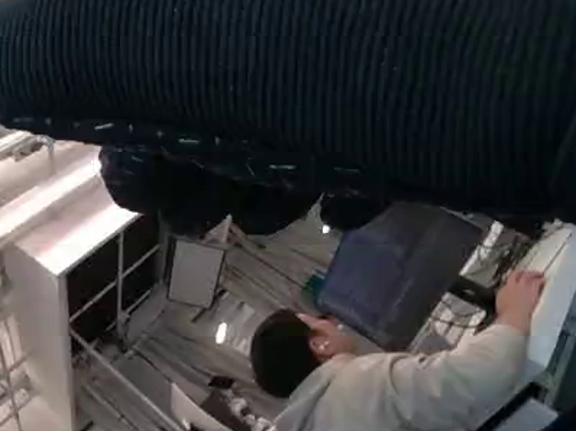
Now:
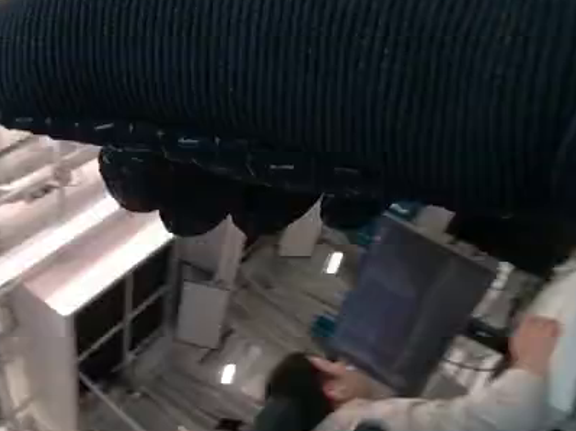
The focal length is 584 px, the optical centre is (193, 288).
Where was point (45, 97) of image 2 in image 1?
on the gripper
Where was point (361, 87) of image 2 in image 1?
on the gripper
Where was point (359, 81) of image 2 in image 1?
on the gripper
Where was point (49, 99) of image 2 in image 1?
on the gripper
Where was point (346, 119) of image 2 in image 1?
on the gripper
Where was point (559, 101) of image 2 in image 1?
on the gripper
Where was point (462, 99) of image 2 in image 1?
on the gripper
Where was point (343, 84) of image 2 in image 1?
on the gripper
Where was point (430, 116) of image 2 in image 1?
on the gripper
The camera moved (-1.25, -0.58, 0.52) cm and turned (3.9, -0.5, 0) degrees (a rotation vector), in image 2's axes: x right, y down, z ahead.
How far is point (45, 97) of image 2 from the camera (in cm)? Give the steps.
In image 1: it moves with the camera, so can't triangulate
Depth ≈ 7.5 cm
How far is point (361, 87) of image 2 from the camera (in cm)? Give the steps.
In image 1: it moves with the camera, so can't triangulate
Depth ≈ 5.7 cm
